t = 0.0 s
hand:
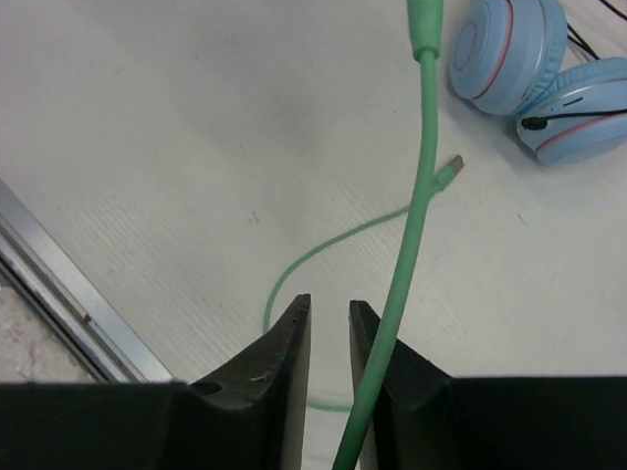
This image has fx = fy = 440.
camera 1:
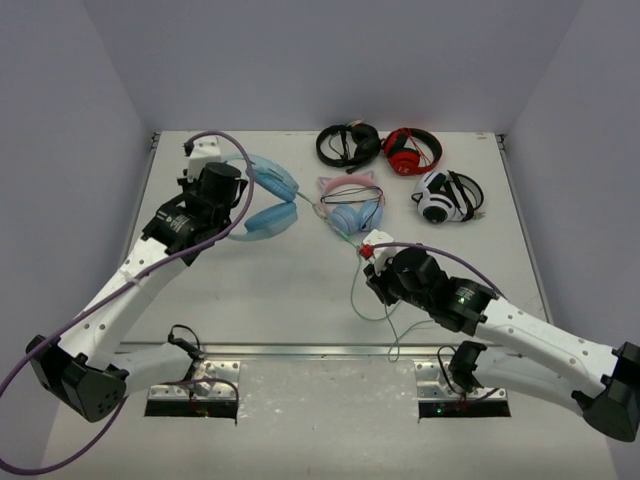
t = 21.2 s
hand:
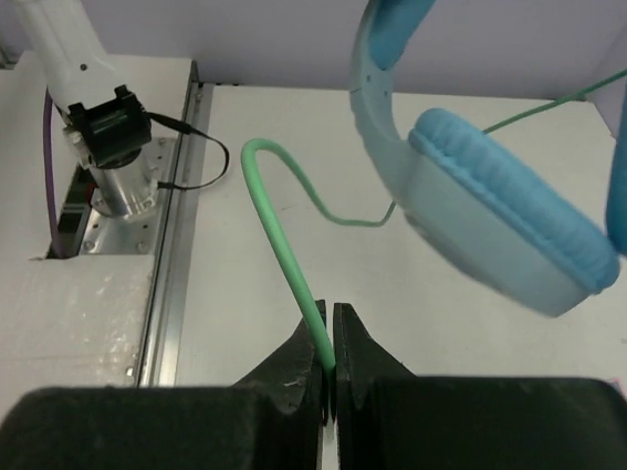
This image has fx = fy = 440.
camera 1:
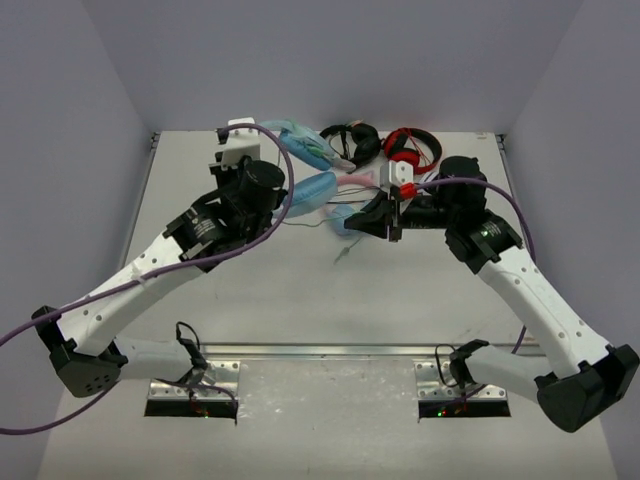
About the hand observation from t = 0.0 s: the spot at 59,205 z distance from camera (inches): 12
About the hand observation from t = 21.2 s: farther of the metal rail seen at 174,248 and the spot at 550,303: metal rail seen at 174,248
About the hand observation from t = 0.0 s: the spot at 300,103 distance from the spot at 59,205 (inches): 7
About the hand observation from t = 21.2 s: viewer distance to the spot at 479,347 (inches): 20
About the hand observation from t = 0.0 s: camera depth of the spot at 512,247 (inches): 13
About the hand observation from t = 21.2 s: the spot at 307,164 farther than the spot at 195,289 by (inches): 5
